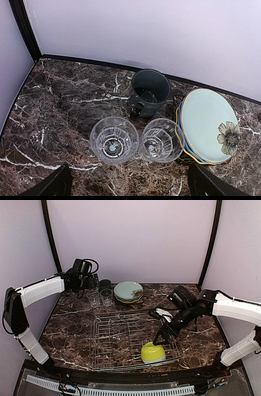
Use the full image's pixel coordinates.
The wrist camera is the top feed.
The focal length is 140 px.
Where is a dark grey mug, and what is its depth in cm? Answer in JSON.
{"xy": [149, 92], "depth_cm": 37.4}
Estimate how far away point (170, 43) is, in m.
0.35
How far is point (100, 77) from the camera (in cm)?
39.6
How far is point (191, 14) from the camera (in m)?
0.27
